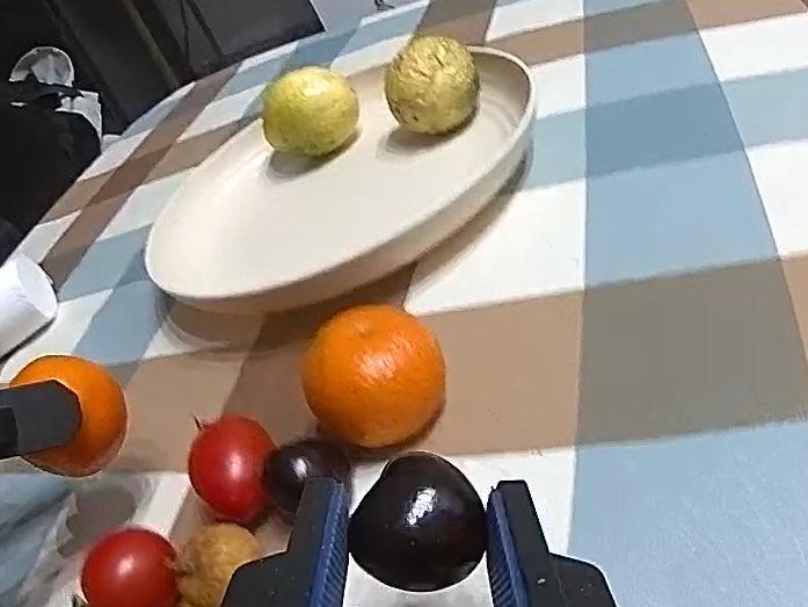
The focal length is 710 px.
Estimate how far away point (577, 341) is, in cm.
21.1
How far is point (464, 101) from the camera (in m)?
0.321
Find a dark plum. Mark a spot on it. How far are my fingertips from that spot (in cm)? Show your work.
Where the fingertips would meet: at (420, 528), depth ≈ 12.9 cm
Dark plum: at (417, 533), depth ≈ 11.9 cm
Ahead = object depth − fingertip depth = 11.9 − 12.9 = -1.0 cm
Right of the fingertips ≈ 0.0 cm
Down from the fingertips ≈ -0.2 cm
Total distance = √(ahead² + right² + down²) = √((-1.0)² + 0.0² + (-0.2)²) = 1.0 cm
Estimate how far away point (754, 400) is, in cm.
17.0
